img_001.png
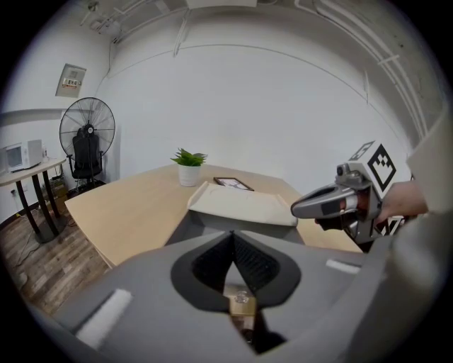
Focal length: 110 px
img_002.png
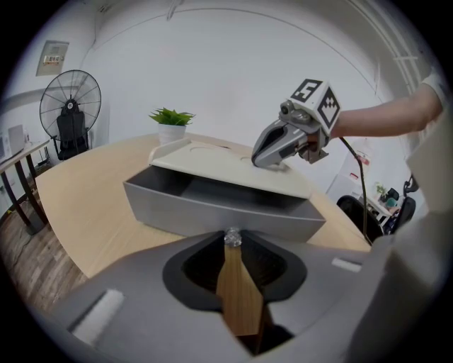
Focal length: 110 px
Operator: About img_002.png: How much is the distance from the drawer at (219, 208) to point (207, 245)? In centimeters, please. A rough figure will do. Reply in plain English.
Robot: Approximately 4 centimeters.
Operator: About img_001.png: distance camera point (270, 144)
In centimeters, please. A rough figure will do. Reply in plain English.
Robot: Roughly 95 centimeters from the viewpoint.
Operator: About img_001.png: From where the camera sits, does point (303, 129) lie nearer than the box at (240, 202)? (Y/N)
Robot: N
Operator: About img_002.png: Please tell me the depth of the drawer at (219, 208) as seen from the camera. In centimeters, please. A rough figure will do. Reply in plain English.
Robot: Depth: 10 centimeters.
